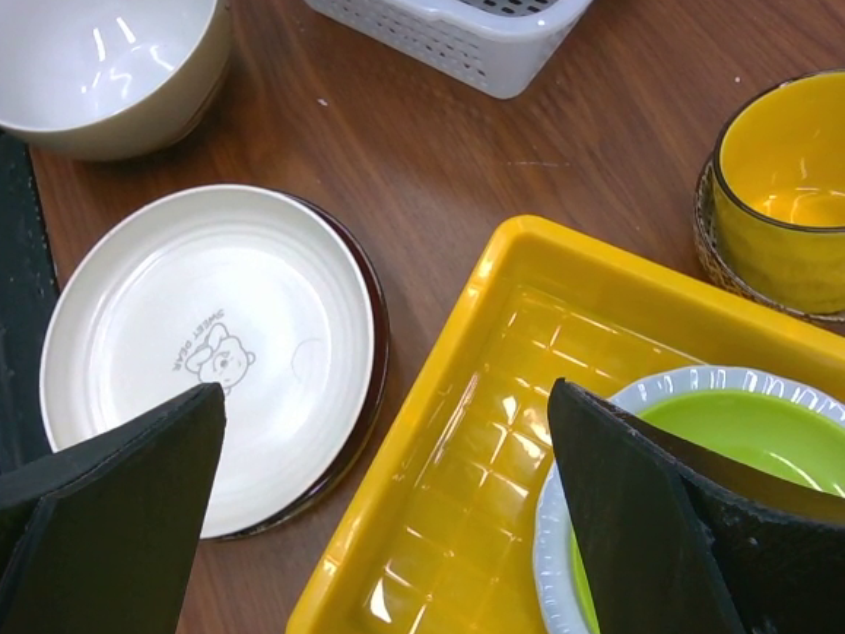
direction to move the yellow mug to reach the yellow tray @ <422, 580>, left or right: left
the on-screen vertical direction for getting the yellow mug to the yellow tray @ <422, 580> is down
